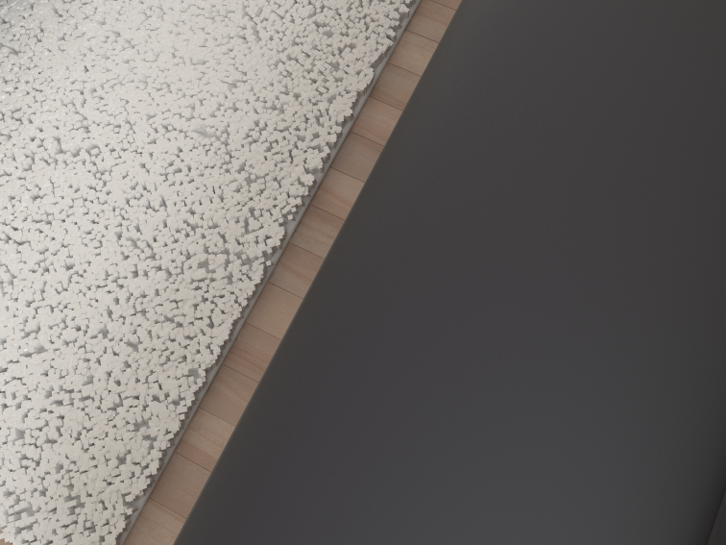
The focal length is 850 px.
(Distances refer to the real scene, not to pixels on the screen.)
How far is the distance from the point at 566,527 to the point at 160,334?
85cm

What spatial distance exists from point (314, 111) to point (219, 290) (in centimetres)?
40

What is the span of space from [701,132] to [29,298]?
4.02 feet

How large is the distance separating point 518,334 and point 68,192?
999 millimetres

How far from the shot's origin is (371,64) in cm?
168

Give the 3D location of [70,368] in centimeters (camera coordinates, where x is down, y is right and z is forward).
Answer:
(17, -53, 159)

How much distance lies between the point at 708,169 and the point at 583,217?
0.18 m

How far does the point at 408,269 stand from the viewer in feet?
3.68

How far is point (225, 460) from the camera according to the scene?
1105 millimetres

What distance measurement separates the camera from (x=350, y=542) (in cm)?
105

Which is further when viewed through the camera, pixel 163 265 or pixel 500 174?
pixel 163 265

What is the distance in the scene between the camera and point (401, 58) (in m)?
1.71

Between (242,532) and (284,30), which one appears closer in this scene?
(242,532)

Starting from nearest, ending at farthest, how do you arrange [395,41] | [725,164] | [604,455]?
1. [604,455]
2. [725,164]
3. [395,41]

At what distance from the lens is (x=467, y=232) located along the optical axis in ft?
3.69

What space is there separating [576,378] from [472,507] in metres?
0.20

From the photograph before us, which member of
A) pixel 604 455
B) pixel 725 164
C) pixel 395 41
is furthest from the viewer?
pixel 395 41

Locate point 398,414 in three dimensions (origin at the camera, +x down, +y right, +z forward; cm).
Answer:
(17, 4, 108)

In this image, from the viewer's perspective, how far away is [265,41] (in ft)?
5.63

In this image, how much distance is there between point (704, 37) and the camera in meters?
1.16

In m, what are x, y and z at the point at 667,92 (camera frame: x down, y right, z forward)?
(-0.25, 0.42, 1.14)

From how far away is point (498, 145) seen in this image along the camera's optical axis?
115 centimetres

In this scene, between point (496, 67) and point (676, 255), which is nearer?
point (676, 255)
